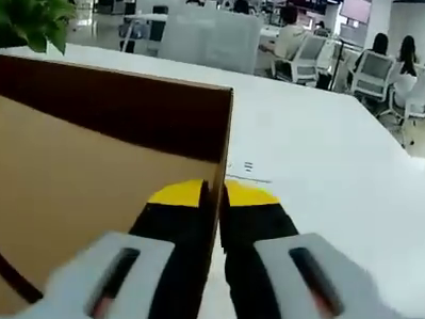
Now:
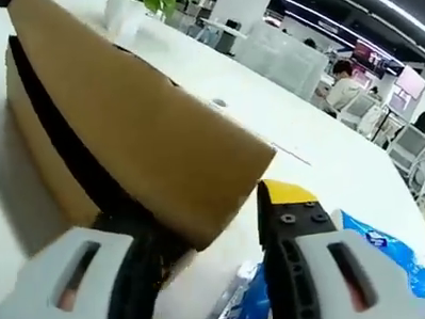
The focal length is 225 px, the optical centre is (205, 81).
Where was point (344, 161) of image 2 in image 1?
[316, 145]
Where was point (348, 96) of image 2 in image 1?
[296, 43]
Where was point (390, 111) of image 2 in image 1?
[343, 42]
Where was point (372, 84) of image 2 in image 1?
[316, 21]
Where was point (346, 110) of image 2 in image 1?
[299, 57]
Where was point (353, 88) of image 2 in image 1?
[298, 33]
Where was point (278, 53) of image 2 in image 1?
[205, 32]
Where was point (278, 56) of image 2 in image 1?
[205, 35]
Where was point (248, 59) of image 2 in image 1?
[175, 49]
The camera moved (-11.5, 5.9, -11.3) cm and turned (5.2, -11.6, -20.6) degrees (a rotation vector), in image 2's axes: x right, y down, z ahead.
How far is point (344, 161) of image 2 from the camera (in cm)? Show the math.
In image 1: (316, 145)
Lens distortion: too large to triangulate
Estimated depth ≈ 49.1 cm
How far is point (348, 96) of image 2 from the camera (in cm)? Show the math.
In image 1: (296, 43)
Lens distortion: too large to triangulate
Estimated depth ≈ 208.3 cm
